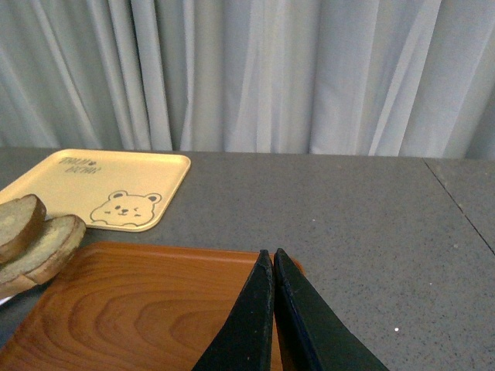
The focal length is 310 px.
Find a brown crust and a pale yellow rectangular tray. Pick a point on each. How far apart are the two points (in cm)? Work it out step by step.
Brown crust: at (11, 249), depth: about 33.9 cm
Pale yellow rectangular tray: at (117, 191), depth: about 54.9 cm
Difference in the image plane: about 7.0 cm
Depth difference = 54.9 - 33.9 = 21.0 cm
Total distance = sqrt(difference in the image plane^2 + depth difference^2) = sqrt(7.0^2 + 21.0^2) = 22.1 cm
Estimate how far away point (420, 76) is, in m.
0.515
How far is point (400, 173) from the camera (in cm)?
58.7
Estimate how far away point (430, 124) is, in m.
0.577
